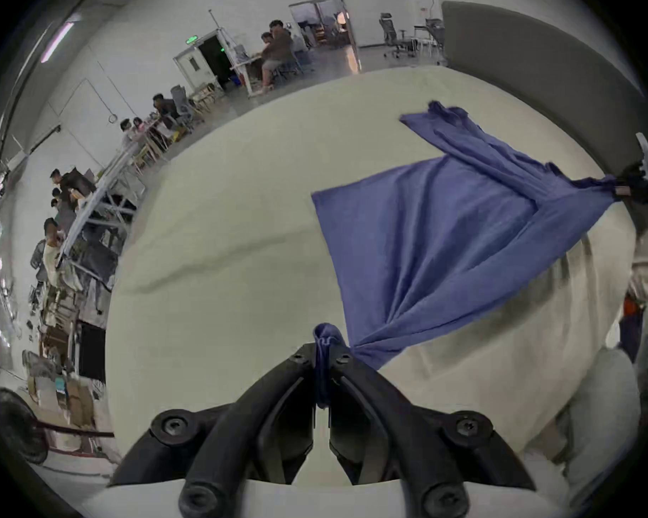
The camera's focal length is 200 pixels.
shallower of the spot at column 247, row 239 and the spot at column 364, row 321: the spot at column 364, row 321
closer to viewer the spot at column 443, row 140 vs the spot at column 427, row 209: the spot at column 427, row 209
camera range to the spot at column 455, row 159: 35 cm
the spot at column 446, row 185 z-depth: 32 cm
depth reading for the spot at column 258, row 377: 25 cm
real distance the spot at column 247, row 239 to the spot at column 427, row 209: 34 cm
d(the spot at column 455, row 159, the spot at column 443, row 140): 7 cm
